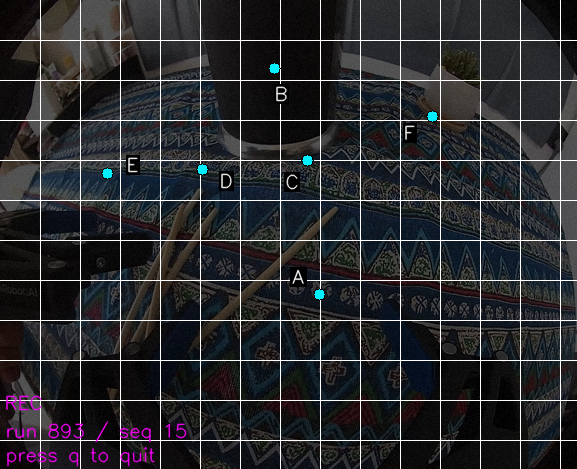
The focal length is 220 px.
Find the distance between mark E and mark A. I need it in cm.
Approximately 24.9 cm
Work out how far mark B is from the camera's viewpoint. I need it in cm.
Approximately 10.8 cm
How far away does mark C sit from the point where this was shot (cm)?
Approximately 16.6 cm
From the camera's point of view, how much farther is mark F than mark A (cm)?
Approximately 9.1 cm
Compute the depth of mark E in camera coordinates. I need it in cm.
Approximately 17.9 cm
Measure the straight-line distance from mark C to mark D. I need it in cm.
Approximately 8.4 cm
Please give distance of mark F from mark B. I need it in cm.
Approximately 22.7 cm
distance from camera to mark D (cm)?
Approximately 16.5 cm
